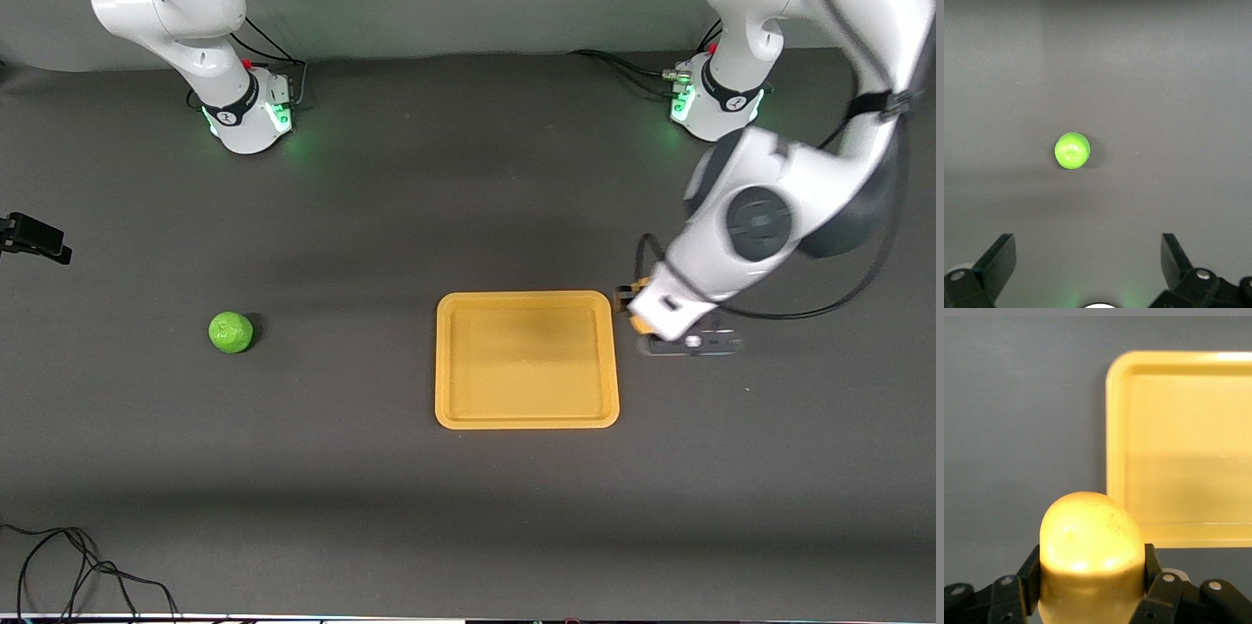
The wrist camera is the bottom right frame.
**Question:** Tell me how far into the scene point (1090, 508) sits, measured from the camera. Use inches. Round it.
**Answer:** I'd say 5 inches.

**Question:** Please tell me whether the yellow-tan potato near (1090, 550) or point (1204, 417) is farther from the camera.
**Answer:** Point (1204, 417) sits farther back.

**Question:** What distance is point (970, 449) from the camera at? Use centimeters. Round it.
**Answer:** Maybe 36 centimeters.

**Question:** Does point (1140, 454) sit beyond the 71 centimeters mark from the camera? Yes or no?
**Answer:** no

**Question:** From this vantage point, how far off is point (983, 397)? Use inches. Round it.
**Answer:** Somewhere near 13 inches.

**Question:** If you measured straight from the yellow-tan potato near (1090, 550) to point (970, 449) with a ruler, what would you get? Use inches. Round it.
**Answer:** Approximately 12 inches.

